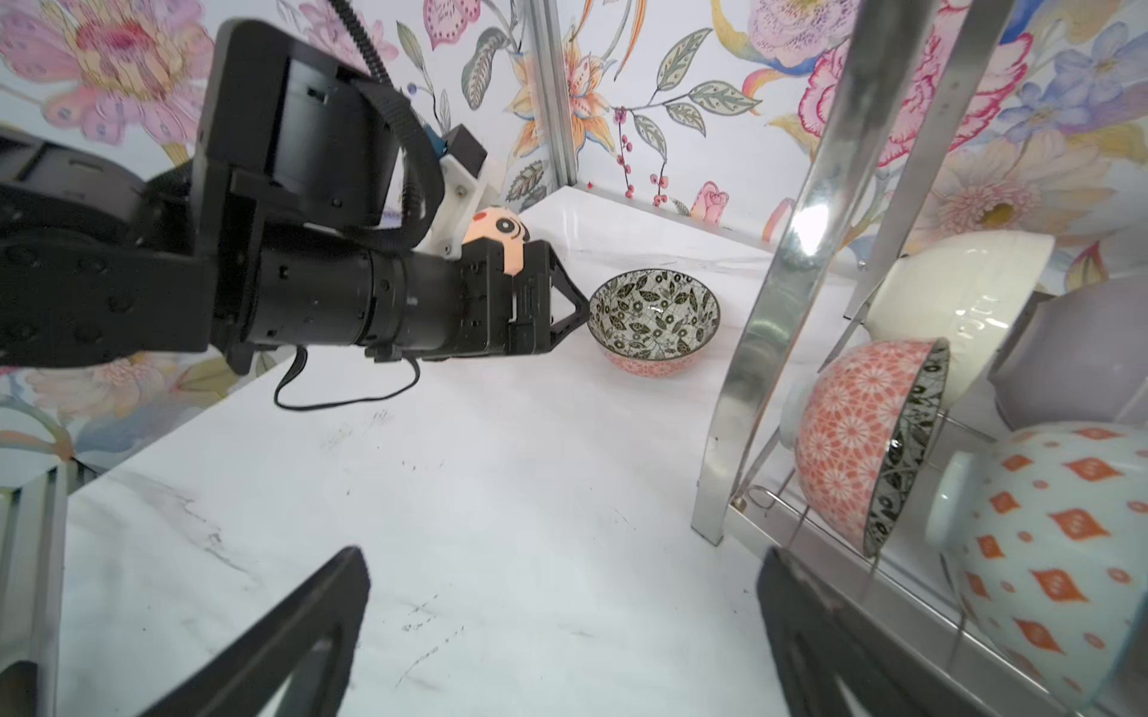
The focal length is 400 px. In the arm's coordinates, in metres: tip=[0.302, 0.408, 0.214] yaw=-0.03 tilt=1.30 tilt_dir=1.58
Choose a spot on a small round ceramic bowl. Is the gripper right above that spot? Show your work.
Small round ceramic bowl: pixel (655, 315)
Where the gripper would land: (612, 708)
Error right in the picture ≈ 0.079 m
Error up in the picture ≈ 0.283 m
Picture right, in the arm's axes = (cos(yaw), sin(yaw)) = (cos(-0.03), sin(-0.03)) = (1.000, -0.030)
Picture up, in the arm's axes = (-sin(yaw), cos(yaw)) = (0.030, 1.000)
Move = error right × picture right + error up × picture up = 0.079 × (1.000, -0.030) + 0.283 × (0.030, 1.000) = (0.087, 0.281) m
Goal = tip + move = (0.302, 0.408) + (0.087, 0.281) = (0.389, 0.689) m
Length of the move = √(0.087² + 0.281²) = 0.294 m
Lined up (within 0.02 m)? 0.294 ≥ 0.02, so no
